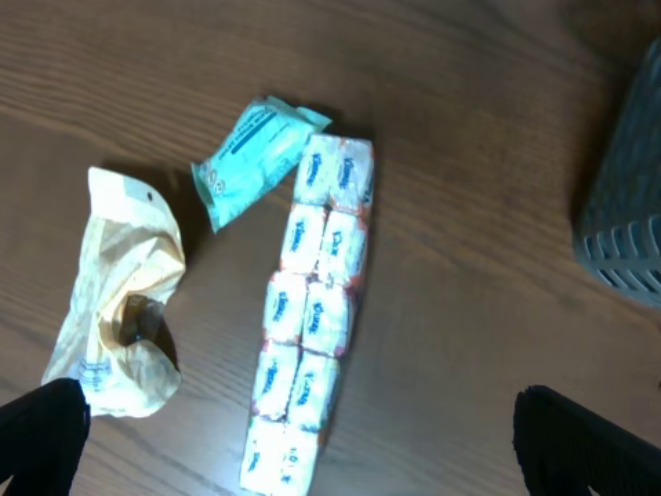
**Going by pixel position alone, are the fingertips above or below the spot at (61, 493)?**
Above.

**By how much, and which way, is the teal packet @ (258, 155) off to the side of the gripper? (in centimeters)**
3 cm to the left.

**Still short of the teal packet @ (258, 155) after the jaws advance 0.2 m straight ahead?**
Yes.

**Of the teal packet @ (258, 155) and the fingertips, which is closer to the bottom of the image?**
The fingertips.

